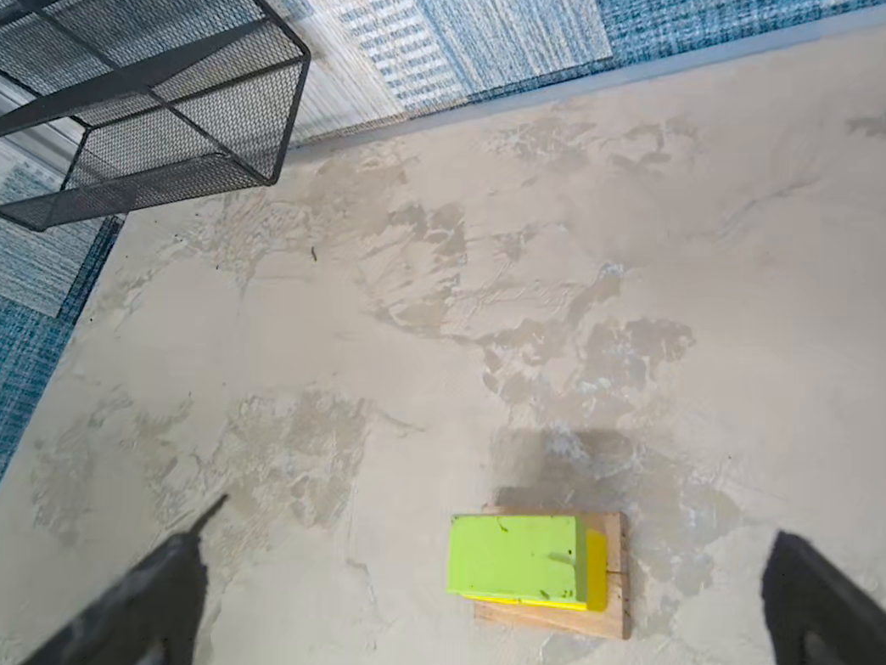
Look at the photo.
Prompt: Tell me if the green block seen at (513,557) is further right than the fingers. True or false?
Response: True

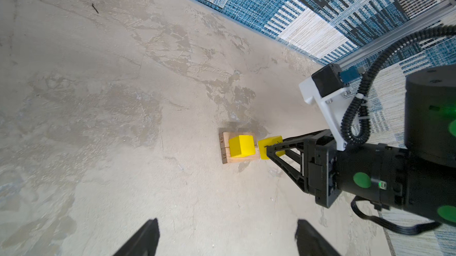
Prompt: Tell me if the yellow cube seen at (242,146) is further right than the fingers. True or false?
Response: True

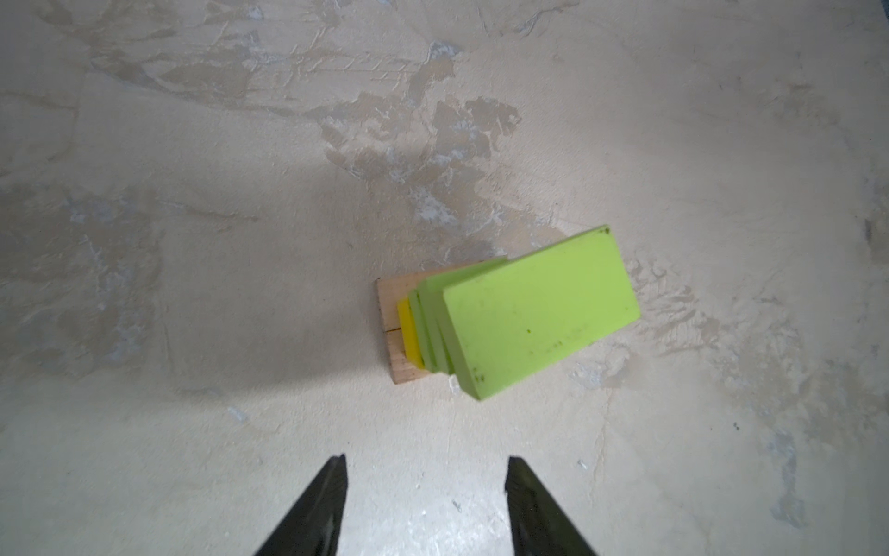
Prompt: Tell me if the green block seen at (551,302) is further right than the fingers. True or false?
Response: True

